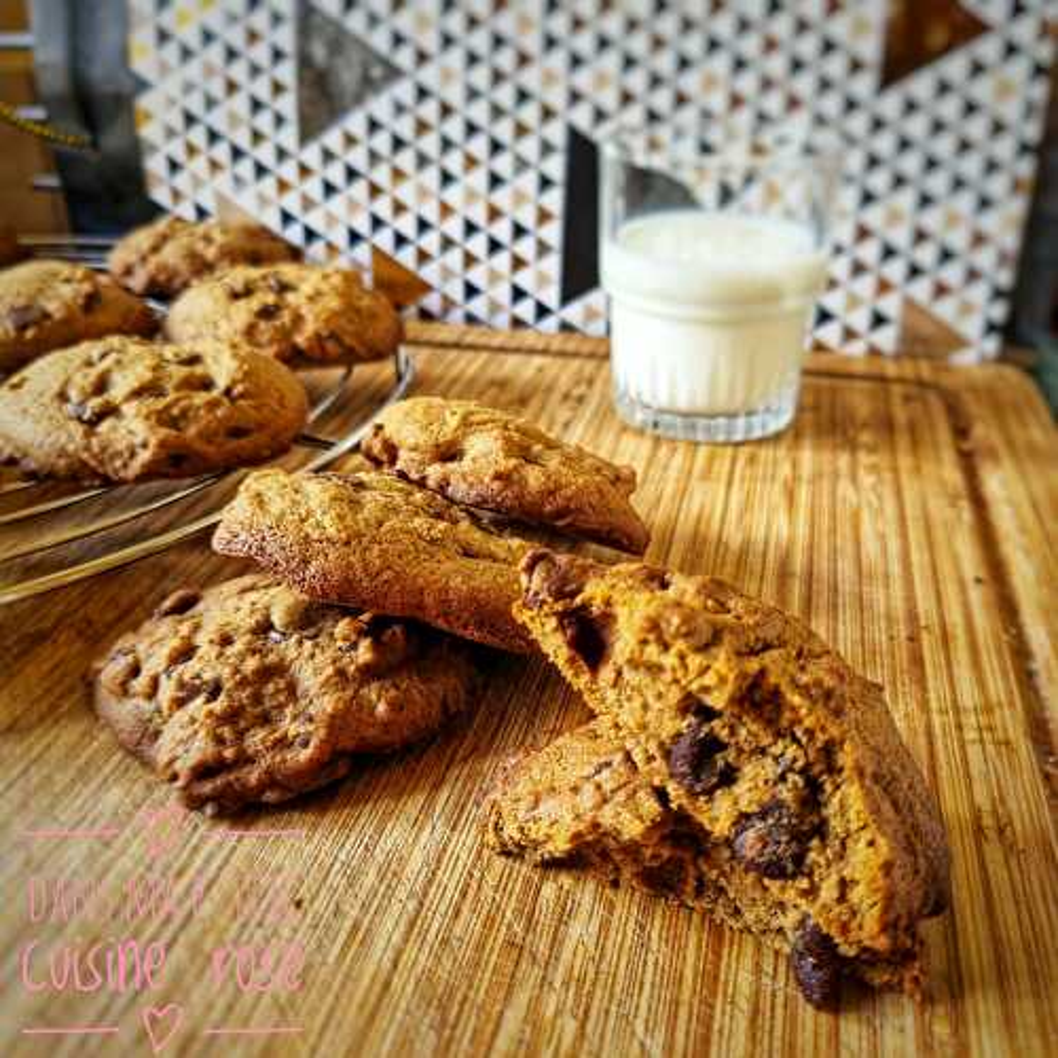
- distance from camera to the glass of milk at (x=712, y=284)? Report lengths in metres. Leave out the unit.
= 0.39
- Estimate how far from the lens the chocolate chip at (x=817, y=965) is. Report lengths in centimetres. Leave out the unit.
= 24
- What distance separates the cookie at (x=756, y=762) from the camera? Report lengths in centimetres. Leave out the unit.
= 24
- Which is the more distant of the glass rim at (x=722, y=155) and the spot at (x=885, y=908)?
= glass rim at (x=722, y=155)
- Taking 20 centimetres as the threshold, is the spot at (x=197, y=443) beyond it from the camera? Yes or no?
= yes
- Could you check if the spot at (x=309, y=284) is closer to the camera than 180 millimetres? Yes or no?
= no
